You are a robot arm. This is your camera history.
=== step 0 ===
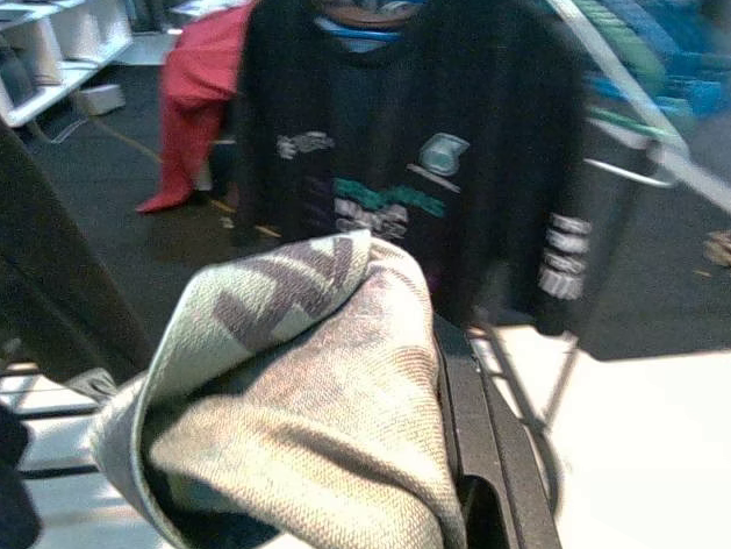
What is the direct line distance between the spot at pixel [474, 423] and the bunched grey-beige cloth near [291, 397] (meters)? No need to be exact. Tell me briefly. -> Just about 0.03 m.
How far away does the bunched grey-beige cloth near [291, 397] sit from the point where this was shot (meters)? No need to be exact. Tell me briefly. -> 0.07 m.
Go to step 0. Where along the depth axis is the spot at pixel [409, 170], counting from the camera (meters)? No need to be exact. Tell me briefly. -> 0.52 m, roughly.
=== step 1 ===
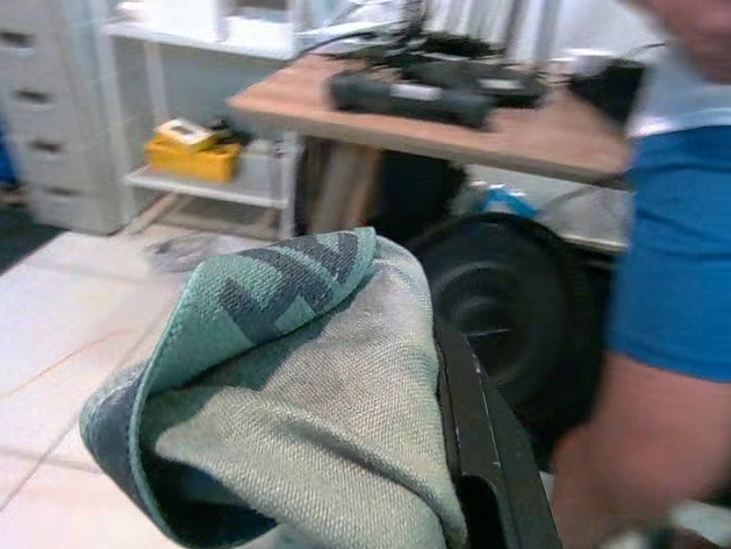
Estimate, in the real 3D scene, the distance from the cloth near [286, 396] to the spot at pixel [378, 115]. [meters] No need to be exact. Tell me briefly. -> Best guess: 0.54 m.
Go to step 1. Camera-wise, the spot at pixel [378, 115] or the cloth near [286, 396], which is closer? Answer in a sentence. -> The nearer one is the cloth near [286, 396].
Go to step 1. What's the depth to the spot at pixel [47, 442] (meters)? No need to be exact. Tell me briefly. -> Estimated at 0.91 m.
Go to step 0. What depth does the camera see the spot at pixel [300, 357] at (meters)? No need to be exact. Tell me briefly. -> 0.08 m from the camera.
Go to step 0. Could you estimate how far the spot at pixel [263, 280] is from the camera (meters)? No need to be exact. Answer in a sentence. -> I'd estimate 0.07 m.
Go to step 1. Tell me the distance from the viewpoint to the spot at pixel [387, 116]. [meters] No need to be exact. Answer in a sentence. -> I'd estimate 0.57 m.
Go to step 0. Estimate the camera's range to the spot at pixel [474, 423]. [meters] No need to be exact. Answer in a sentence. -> The camera is 0.07 m from the spot at pixel [474, 423].
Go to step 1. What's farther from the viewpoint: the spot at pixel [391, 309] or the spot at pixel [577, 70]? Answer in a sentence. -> It's the spot at pixel [577, 70].
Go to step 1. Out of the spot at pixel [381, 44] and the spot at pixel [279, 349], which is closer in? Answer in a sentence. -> Pretty sure it's the spot at pixel [279, 349].
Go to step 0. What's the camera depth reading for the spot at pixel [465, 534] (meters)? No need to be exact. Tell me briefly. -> Close to 0.06 m.
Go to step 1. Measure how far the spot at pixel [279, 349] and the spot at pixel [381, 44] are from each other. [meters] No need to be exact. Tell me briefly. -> 0.84 m or so.
